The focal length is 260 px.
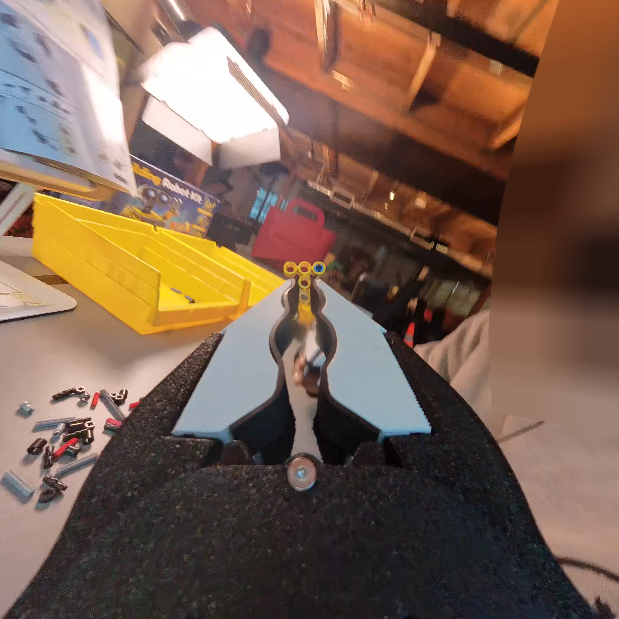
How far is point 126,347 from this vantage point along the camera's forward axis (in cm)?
33.0

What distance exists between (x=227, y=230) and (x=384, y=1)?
2.623m

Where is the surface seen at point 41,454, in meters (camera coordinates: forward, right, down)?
(0.186, -0.192, 0.104)

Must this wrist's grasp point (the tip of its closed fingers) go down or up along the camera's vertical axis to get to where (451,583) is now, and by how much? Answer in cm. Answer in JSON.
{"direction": "down", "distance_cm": 5.6}

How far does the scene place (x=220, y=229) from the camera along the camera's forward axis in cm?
99.6

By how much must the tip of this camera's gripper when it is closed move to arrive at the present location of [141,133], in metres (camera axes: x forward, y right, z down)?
(0.433, -0.379, -0.383)

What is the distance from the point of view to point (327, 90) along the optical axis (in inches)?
140.91

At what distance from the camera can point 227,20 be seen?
3.346m

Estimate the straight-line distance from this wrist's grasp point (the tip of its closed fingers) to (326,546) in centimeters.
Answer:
12.2

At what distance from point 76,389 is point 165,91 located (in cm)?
67.1

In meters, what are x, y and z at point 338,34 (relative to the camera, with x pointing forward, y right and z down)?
(3.221, 0.362, -3.409)

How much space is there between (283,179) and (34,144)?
5279mm

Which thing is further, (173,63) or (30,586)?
(173,63)

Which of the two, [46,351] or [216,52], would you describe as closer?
[46,351]

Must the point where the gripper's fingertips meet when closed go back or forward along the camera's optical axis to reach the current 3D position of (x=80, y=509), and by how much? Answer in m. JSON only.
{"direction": "back", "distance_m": 0.102}

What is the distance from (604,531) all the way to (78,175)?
0.566 meters

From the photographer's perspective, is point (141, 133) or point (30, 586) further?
point (141, 133)

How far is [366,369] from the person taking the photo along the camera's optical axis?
81mm

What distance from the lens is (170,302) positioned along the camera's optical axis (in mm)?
503

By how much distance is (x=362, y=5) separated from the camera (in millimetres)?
2362

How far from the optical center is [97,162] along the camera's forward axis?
1.041 ft

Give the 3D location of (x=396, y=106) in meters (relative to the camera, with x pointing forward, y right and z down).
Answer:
(3.532, 1.186, -2.756)

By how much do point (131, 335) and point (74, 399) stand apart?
0.135 metres

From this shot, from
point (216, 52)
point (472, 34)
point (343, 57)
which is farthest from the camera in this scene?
point (343, 57)

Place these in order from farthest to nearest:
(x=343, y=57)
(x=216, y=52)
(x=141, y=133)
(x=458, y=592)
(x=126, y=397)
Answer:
(x=343, y=57) → (x=141, y=133) → (x=216, y=52) → (x=126, y=397) → (x=458, y=592)

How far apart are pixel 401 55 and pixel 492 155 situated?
1705mm

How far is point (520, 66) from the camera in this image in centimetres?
213.8
